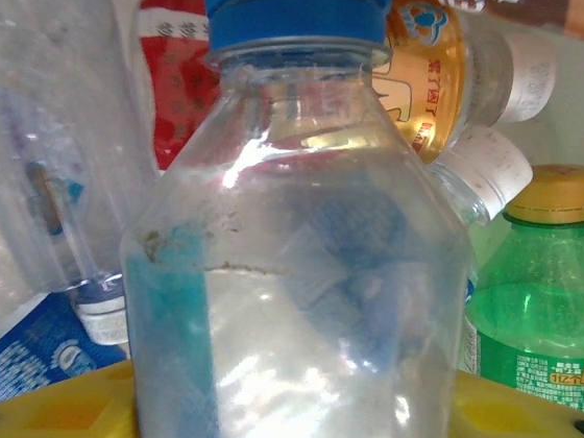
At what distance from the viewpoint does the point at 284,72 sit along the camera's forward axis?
6.3cm

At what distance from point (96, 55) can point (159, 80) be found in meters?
0.026

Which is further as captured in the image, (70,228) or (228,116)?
(70,228)

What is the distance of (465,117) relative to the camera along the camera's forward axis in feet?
0.425

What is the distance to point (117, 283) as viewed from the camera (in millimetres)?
141

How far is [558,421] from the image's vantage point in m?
0.064

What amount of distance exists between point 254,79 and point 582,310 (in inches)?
6.25

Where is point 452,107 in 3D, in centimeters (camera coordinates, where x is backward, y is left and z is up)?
(-12.3, -4.7, 3.3)

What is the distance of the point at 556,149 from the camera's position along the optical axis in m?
0.190

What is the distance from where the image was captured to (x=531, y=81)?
0.445 ft

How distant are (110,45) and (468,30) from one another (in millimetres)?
105

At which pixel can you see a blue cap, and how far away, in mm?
(296, 11), 60 mm

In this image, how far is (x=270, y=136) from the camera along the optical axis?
0.062 metres

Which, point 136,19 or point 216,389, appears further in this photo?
point 136,19

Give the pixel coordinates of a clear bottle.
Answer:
[300, 271]

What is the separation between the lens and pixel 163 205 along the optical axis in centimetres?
6.1

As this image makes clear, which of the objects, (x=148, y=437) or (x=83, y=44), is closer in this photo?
(x=148, y=437)

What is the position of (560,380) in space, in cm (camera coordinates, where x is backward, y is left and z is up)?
(-15.1, -9.9, -5.9)

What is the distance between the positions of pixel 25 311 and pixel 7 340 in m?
0.012
